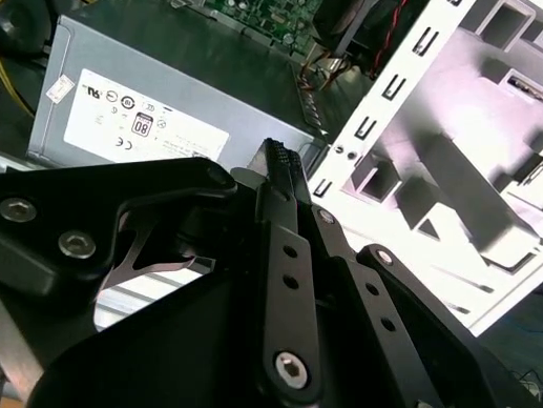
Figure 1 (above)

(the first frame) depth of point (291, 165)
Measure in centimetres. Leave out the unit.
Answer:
15.2
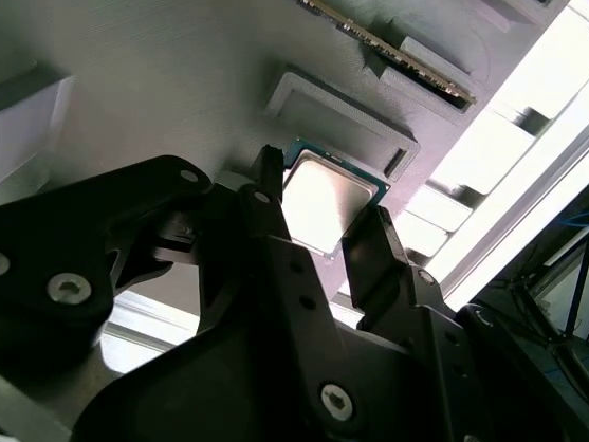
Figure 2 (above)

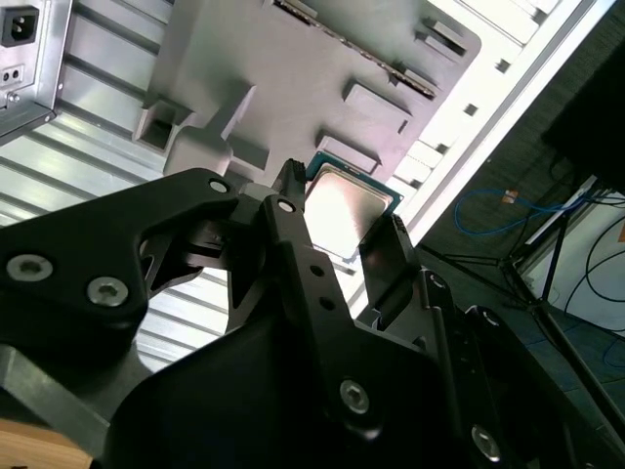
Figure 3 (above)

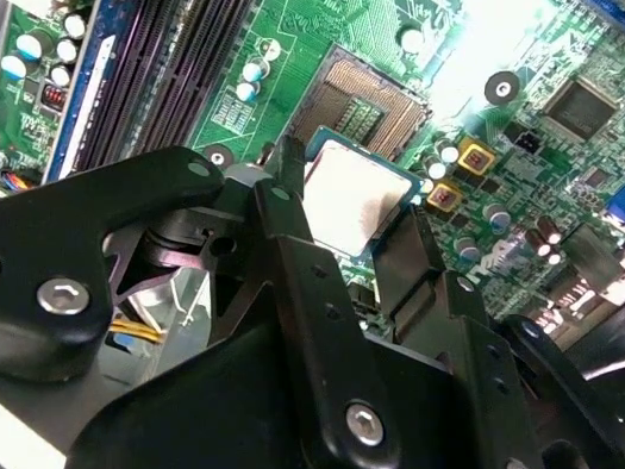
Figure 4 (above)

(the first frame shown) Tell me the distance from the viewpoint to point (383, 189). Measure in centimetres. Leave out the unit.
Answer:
37.2
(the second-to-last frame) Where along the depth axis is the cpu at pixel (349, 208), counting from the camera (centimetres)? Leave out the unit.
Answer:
15.9
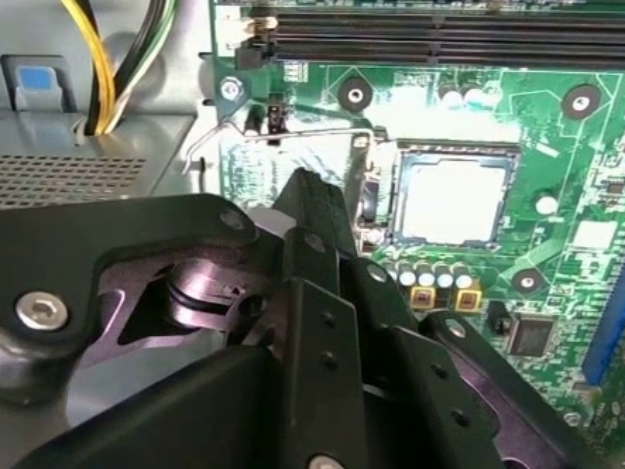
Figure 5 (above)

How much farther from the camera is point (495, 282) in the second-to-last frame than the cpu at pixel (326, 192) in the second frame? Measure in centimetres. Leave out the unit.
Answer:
6.6
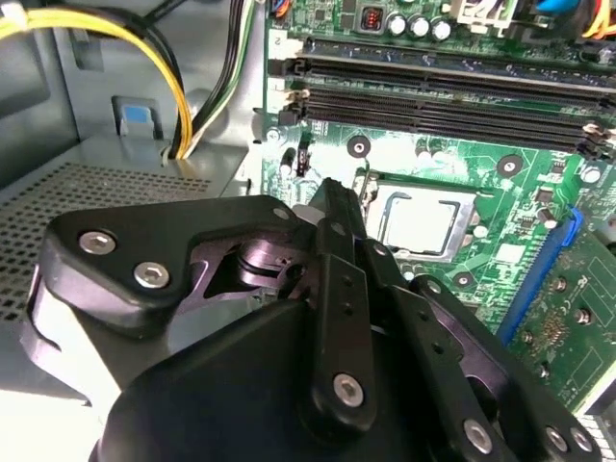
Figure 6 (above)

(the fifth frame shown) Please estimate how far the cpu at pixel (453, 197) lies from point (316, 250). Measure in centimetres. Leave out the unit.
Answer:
10.2
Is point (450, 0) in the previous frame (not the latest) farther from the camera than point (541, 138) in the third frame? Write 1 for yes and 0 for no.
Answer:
0
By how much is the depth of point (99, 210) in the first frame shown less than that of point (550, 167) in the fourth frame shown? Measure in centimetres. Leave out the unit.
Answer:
9.6
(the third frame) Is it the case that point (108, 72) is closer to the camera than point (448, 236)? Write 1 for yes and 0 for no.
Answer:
1
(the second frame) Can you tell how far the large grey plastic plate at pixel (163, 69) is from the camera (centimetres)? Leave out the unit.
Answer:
15.2
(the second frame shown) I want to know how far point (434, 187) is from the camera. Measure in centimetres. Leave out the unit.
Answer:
18.9
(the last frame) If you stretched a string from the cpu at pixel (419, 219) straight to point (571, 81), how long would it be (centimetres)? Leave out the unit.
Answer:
9.0
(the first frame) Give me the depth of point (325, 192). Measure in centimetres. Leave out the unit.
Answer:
21.7
